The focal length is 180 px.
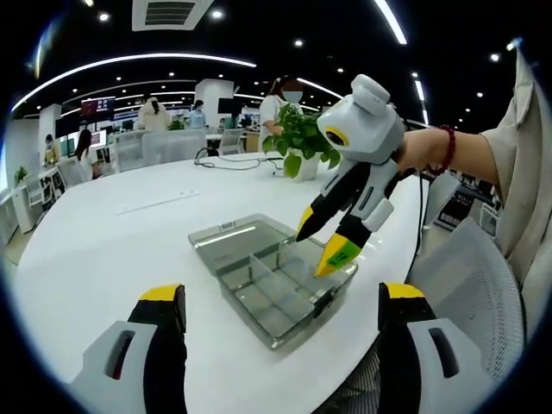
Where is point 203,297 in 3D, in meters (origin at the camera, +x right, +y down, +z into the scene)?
(-0.105, 0.126, 0.213)

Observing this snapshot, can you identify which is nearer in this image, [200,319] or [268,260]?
[200,319]

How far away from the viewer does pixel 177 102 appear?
15.366ft

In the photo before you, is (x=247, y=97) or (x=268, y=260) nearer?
(x=268, y=260)

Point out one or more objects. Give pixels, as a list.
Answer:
- red bracelet (448, 145)

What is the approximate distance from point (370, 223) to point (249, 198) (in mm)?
421

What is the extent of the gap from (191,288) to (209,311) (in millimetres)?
50

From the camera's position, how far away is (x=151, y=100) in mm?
1506

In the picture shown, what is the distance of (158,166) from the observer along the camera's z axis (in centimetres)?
86.7

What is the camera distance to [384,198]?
14.6 cm

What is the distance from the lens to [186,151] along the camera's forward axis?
1.029m

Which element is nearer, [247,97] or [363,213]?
[363,213]

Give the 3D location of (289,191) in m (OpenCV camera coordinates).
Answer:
(0.031, -0.048, 0.616)

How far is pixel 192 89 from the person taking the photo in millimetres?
4580

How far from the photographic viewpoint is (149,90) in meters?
3.844

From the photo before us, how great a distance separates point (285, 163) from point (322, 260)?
1.854 ft

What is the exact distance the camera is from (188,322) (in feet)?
0.559

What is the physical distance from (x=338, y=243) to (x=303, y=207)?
35.1 centimetres
